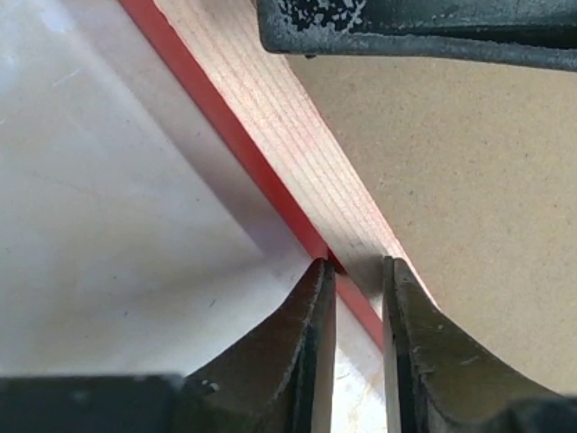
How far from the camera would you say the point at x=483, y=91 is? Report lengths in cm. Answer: 16.6 centimeters or so.
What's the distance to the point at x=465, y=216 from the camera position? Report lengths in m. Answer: 0.177 meters, roughly.
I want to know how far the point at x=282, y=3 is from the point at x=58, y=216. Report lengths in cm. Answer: I get 6.5 centimeters.
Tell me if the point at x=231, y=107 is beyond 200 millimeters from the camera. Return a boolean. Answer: False
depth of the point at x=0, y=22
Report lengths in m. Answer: About 0.112 meters from the camera.
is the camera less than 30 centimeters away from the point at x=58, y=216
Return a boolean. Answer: True
